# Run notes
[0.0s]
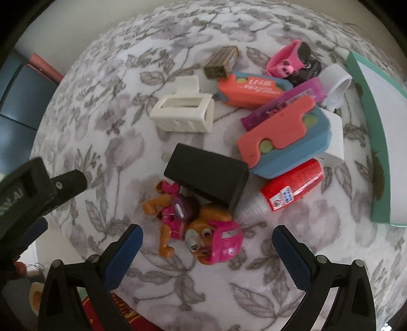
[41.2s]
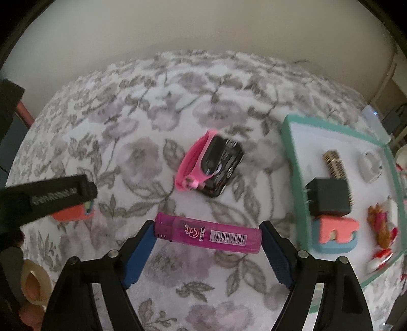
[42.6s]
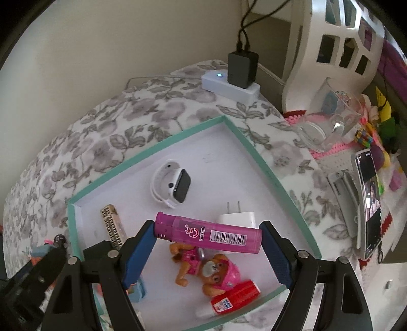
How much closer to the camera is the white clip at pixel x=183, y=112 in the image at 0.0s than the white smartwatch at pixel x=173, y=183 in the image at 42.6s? 0.054 metres
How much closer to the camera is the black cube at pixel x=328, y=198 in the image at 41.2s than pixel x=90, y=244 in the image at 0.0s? 0.029 metres
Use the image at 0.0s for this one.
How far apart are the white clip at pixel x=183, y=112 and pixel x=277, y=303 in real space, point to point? 0.190 metres
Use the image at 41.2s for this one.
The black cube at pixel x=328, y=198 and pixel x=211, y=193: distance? 0.126 metres
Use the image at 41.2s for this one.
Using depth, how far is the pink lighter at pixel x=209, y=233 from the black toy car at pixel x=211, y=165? 0.060 metres
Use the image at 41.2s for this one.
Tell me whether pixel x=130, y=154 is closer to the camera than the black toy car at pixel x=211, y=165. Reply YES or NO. NO
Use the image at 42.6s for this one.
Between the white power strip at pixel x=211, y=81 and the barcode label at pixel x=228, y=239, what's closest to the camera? the barcode label
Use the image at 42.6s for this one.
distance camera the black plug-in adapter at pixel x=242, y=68 0.208 metres
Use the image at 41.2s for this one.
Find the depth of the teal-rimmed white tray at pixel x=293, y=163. 0.158 metres
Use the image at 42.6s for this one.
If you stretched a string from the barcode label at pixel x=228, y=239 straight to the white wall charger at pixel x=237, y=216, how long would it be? 0.056 metres
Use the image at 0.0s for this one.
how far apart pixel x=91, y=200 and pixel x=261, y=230 0.203 metres
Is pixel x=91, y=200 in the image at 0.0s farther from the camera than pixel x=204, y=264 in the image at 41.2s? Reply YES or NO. YES
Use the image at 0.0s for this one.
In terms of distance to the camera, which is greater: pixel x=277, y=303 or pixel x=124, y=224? pixel x=124, y=224
